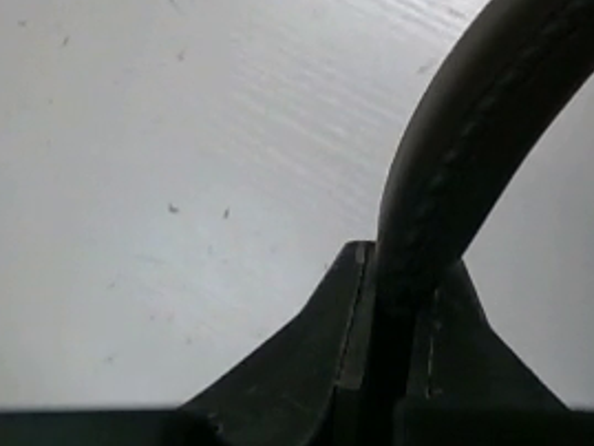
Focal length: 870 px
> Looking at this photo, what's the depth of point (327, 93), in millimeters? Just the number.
370
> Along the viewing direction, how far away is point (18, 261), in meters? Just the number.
0.436
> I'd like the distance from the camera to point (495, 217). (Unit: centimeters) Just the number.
35.5
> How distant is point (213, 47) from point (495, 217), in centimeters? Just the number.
14.3
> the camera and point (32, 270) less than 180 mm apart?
No
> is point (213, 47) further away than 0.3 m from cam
Yes
